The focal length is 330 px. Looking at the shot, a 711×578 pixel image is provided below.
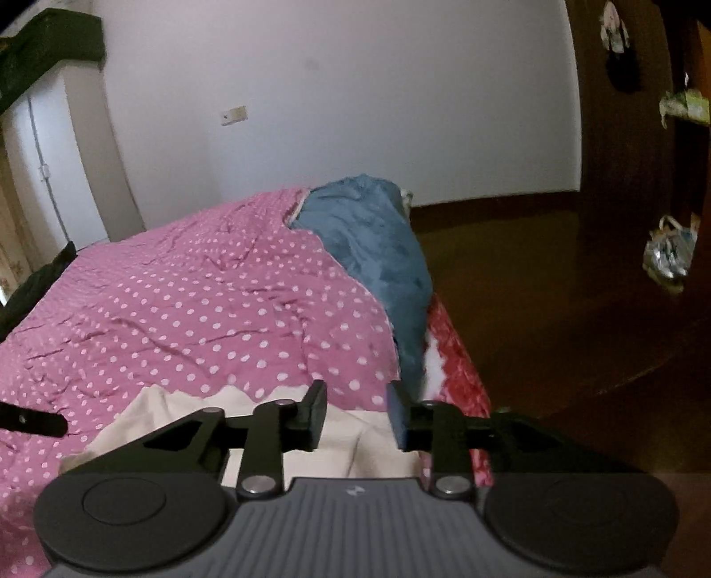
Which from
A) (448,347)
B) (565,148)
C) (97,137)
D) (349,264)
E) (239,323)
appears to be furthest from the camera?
(565,148)

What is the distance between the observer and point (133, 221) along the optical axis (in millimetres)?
1807

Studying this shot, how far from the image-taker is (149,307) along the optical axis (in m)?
0.367

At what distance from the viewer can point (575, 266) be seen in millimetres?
1408

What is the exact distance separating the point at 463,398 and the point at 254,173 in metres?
1.949

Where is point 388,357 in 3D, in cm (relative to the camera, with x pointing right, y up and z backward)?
(3.3, -5.1, -33.5)

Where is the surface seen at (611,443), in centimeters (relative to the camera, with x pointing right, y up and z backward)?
(73.3, -38.9, -67.2)

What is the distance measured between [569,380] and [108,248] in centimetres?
170.0

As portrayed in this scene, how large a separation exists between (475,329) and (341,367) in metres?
1.040

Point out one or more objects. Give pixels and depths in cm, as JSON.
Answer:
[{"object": "garment", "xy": [347, 437], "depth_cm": 19.5}]

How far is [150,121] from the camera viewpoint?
1.568 metres

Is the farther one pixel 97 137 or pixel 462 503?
pixel 97 137

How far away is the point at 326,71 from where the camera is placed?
156.5 cm

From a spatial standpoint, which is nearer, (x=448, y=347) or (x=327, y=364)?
(x=327, y=364)

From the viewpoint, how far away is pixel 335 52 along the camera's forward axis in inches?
58.91

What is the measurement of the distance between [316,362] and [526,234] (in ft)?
6.136

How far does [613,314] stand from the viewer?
107.1 centimetres

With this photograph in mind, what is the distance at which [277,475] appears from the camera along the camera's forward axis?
0.059m
